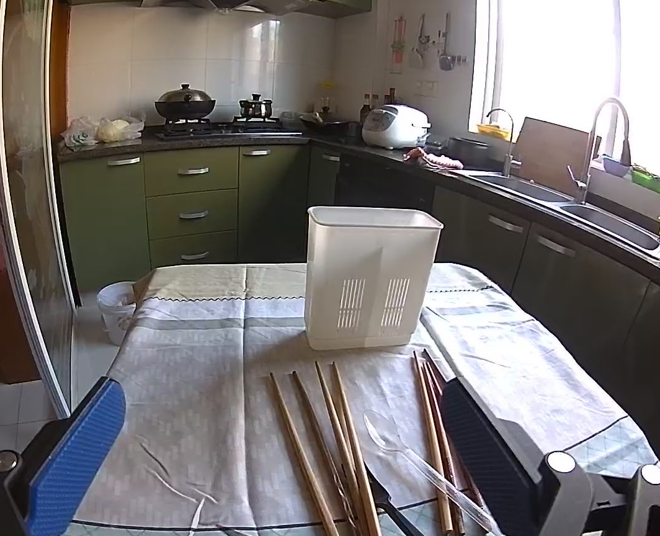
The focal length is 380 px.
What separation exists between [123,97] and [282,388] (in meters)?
2.101

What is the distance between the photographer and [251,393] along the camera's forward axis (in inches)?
14.43

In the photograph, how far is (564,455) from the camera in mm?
69

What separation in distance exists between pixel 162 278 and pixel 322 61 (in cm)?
230.2

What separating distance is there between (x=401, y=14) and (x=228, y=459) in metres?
2.356

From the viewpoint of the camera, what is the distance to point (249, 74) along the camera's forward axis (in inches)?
84.07

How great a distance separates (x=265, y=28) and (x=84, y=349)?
2109 mm

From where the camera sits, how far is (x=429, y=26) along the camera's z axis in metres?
1.755

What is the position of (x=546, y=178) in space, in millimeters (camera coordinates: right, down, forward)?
(909, -368, 1373)

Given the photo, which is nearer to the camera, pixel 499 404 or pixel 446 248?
pixel 499 404

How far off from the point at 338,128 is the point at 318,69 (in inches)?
25.13

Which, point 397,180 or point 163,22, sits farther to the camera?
point 163,22

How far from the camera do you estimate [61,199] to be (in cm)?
143.1

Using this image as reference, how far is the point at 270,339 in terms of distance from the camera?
45.4 centimetres

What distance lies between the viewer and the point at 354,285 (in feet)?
1.354

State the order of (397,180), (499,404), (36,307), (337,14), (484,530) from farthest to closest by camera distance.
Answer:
(337,14) > (397,180) > (36,307) > (499,404) > (484,530)

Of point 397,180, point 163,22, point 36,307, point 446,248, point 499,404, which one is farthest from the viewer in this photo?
point 163,22

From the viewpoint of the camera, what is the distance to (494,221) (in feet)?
3.605

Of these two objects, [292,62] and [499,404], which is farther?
[292,62]

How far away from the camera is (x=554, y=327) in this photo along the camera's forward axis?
96.5 centimetres

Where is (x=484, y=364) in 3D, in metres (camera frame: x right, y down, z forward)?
(0.199, 0.119, 0.446)

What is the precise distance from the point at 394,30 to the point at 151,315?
7.209 ft

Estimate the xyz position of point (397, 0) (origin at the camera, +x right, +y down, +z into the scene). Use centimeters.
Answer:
(45.8, -158.4, 185.3)
